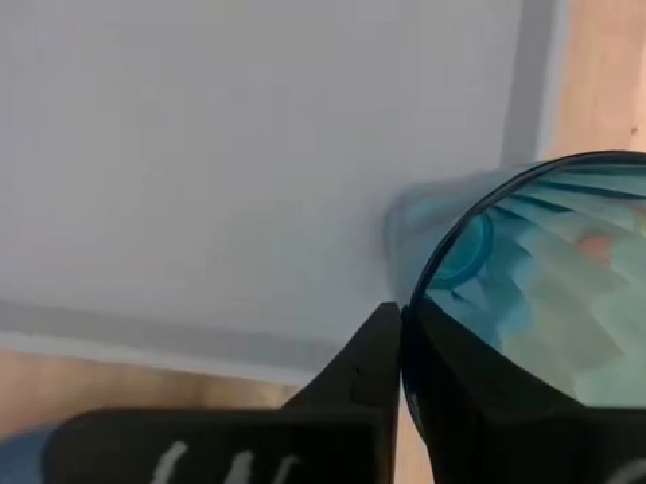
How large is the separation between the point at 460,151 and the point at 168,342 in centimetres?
19.8

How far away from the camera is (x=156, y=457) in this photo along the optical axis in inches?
1.48

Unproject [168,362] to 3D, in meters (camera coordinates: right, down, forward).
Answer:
(-0.081, 0.063, 0.238)

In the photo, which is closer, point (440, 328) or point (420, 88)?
point (440, 328)

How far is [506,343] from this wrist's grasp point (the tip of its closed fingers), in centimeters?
5.6

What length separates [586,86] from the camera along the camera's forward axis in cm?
25.8

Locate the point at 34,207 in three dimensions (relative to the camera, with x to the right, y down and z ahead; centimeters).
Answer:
(-16.0, -1.9, 25.8)

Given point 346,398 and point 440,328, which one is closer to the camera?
point 346,398

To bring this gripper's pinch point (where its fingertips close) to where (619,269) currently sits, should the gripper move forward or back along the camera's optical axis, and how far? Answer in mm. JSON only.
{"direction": "forward", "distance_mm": 24}

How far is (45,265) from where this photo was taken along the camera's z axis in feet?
0.842

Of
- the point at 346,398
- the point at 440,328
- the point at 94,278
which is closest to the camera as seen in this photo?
the point at 346,398

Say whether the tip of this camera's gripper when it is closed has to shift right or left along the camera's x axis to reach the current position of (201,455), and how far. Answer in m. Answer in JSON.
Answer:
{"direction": "left", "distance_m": 0.029}

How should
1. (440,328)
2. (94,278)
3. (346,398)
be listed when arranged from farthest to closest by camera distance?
(94,278)
(440,328)
(346,398)

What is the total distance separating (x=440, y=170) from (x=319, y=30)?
4.28 inches

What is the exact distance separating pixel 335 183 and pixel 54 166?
0.158 m

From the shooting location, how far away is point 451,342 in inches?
3.12

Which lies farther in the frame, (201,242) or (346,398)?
(201,242)

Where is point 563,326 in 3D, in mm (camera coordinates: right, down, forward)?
(79, 28, 137)

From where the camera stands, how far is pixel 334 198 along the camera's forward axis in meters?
0.257

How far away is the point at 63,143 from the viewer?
25.8cm

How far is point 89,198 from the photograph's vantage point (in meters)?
0.258

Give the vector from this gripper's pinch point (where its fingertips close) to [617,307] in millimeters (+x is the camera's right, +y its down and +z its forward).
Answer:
(74, 1, 23)

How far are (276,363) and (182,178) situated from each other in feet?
0.385

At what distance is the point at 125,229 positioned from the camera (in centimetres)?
25.7

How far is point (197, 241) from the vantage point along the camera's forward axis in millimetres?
257

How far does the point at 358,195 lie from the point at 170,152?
0.110 metres

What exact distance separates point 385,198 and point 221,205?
0.095 metres
